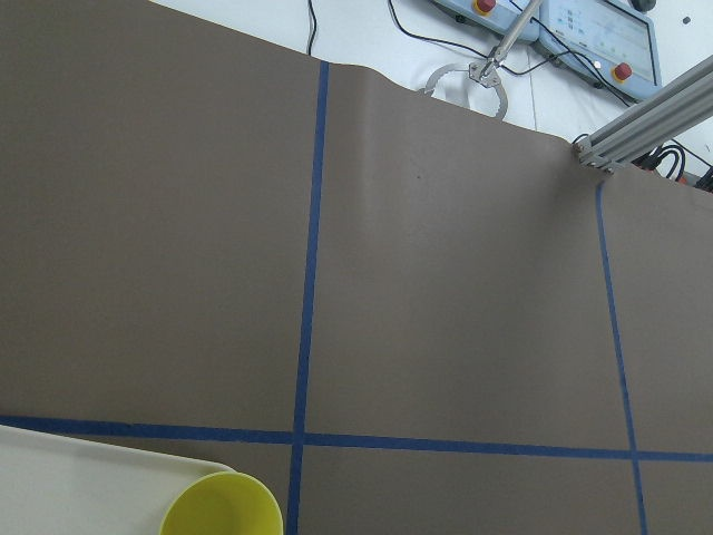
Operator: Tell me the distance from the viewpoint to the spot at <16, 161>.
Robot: Measured from the camera, the spot at <16, 161> is 41.2 centimetres away.
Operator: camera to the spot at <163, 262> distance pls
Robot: The distance from the camera to the spot at <163, 262> is 43.6 centimetres.
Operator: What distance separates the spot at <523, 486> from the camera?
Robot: The estimated depth of the spot at <523, 486> from the camera is 51.5 centimetres.
